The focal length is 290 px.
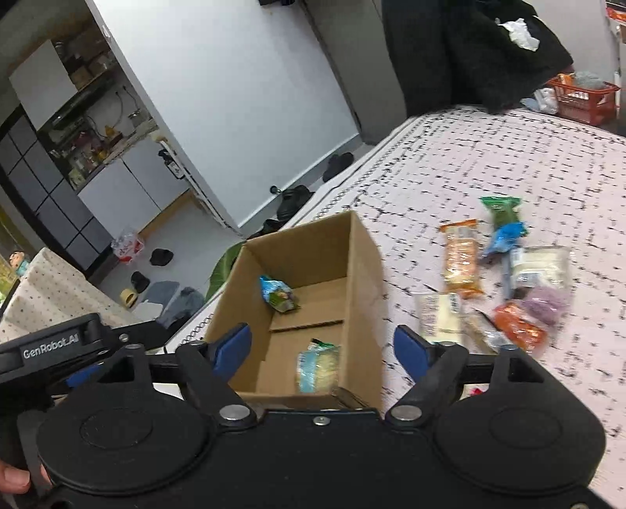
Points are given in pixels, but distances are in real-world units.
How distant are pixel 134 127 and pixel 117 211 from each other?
2.688 ft

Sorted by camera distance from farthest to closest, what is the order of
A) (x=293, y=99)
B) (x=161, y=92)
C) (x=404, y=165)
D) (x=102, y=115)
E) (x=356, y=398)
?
(x=102, y=115) → (x=293, y=99) → (x=161, y=92) → (x=404, y=165) → (x=356, y=398)

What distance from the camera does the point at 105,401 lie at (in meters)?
0.048

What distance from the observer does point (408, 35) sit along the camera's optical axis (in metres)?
0.472

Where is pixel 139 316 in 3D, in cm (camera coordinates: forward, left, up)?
(136.8, 100.8, -32.9)

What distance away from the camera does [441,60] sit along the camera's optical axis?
46.3 centimetres

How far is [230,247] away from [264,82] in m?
0.856

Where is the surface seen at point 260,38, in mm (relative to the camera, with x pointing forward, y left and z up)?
(1105, 296, 1057)

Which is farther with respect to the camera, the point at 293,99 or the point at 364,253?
the point at 293,99

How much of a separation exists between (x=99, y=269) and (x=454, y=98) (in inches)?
122.53

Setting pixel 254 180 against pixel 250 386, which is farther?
pixel 254 180

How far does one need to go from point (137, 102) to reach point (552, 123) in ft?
9.874

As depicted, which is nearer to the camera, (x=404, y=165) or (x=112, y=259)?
(x=404, y=165)

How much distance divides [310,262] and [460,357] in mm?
292

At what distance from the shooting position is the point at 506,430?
1.69 inches

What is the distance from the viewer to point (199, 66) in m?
1.012

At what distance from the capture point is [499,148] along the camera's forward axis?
403 mm

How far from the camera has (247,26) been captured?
1.038 meters

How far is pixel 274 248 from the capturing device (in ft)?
1.201

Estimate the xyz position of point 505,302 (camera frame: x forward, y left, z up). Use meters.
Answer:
(0.251, -0.186, -0.045)

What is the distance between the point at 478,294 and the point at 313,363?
185 millimetres

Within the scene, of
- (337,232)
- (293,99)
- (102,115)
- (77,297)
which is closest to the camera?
(337,232)

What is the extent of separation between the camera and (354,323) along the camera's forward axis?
0.217m
